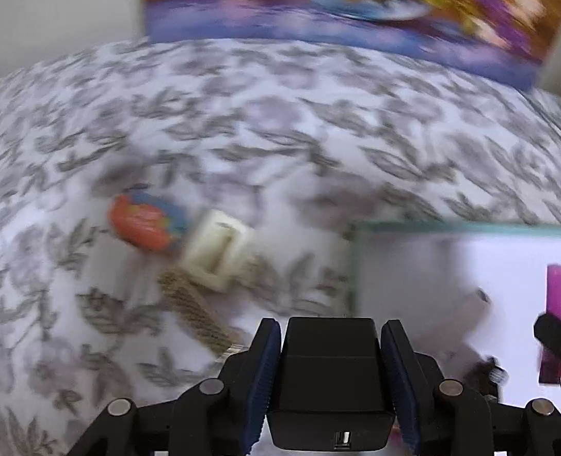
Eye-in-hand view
1. Looking at this photo, what's the depth of the orange-and-blue case at column 146, row 220?
Options: 109.5 centimetres | 51.0 centimetres | 234.9 centimetres | 23.8 centimetres
23.8 centimetres
2. I need to know which of the gold patterned bar at column 195, row 318 and the black charger block at column 331, row 375 is farther from the camera.
Options: the black charger block | the gold patterned bar
the gold patterned bar
3. Which is at a greater distance from the camera, the teal-rimmed white tray at column 357, row 272 or point column 219, row 412?
Options: point column 219, row 412 | the teal-rimmed white tray at column 357, row 272
the teal-rimmed white tray at column 357, row 272
4. Guess how far point column 386, row 26 is from the lens.
Options: 116.7 centimetres | 33.4 centimetres | 62.5 centimetres
33.4 centimetres
5. I need to know which is nearer the camera, point column 507, row 156 or point column 442, row 54.
Options: point column 507, row 156 | point column 442, row 54
point column 507, row 156
6. What's the depth of point column 268, row 189 in this frame?
Options: 54.7 centimetres | 13.1 centimetres | 26.8 centimetres
26.8 centimetres
7. Can you tell how far point column 145, row 302 is from the camera?
Options: 23.0 centimetres | 43.7 centimetres
23.0 centimetres
